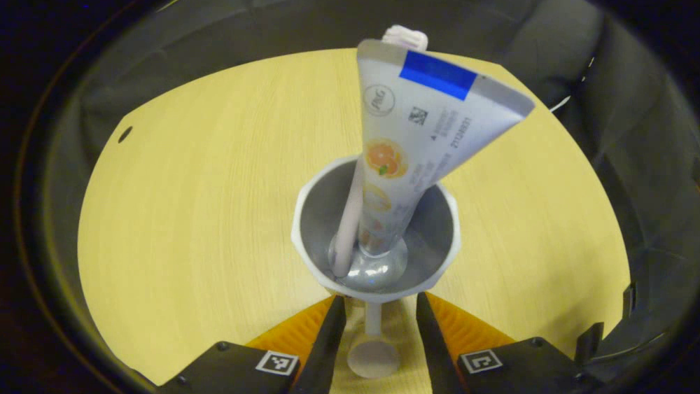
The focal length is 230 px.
Query: How much extra distance from the camera does point (319,322) have compared with point (504,348)? Roughly is fine.
Result: By about 0.05 m.
Query: Which is the more faraway one, point (305,343) or point (511,353)?
Result: I think point (305,343).
Query: What's the depth of point (272,358) in this frame? Roughly is fine.
Result: I'd estimate 0.06 m.
